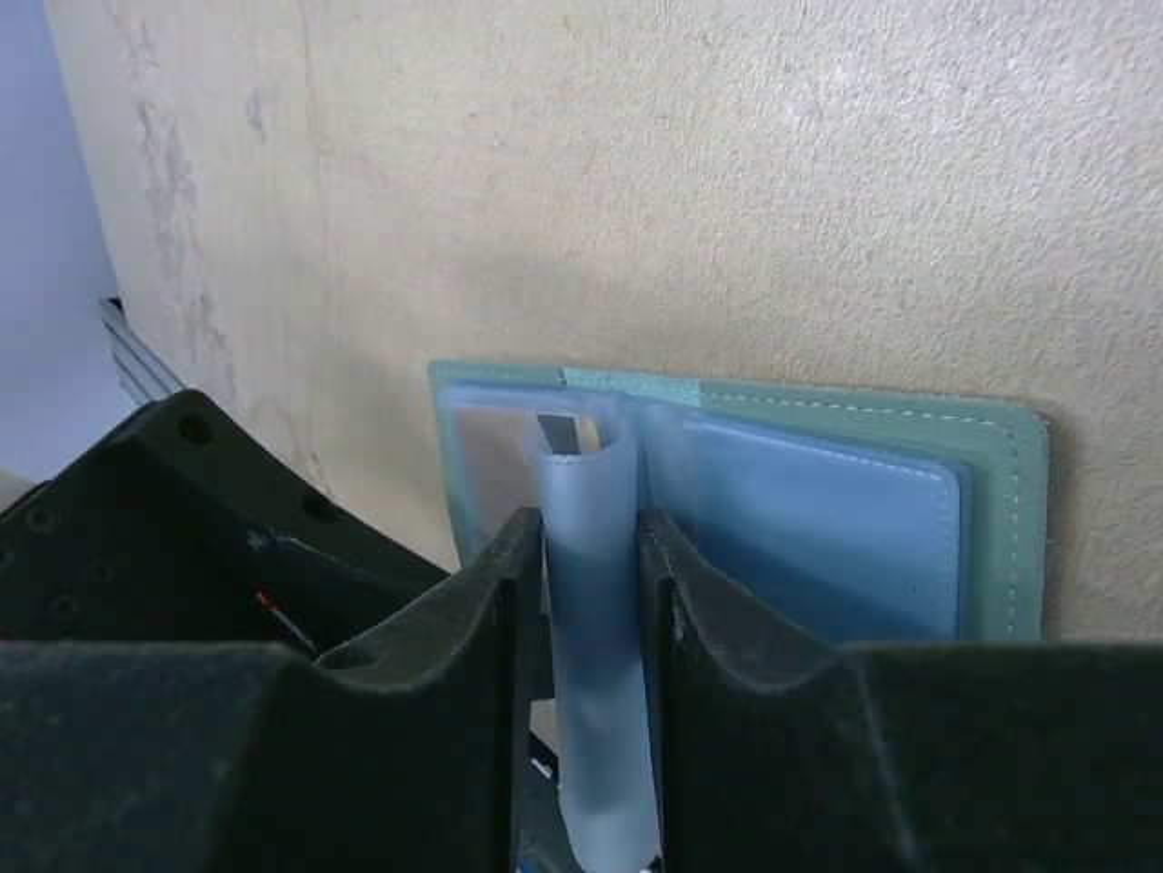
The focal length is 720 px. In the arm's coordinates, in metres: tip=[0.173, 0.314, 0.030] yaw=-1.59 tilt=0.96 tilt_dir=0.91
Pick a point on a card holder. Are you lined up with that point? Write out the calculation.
Card holder: pixel (996, 477)
Where the gripper would land if it went straight down: (652, 495)
Offset right in the picture ≈ 0.068 m
Offset up in the picture ≈ 0.028 m
Picture right, in the arm's axes = (cos(yaw), sin(yaw)) = (cos(-1.59), sin(-1.59)) = (-0.019, -1.000)
Picture up, in the arm's axes = (-sin(yaw), cos(yaw)) = (1.000, -0.019)
Move = offset right · picture right + offset up · picture up = 0.068 · (-0.019, -1.000) + 0.028 · (1.000, -0.019) = (0.027, -0.069) m
Goal = tip + move = (0.173, 0.314) + (0.027, -0.069) = (0.200, 0.245) m
Length of the move = √(0.027² + (-0.069)²) = 0.074 m
Lined up (within 0.02 m)? 0.074 ≥ 0.02, so no
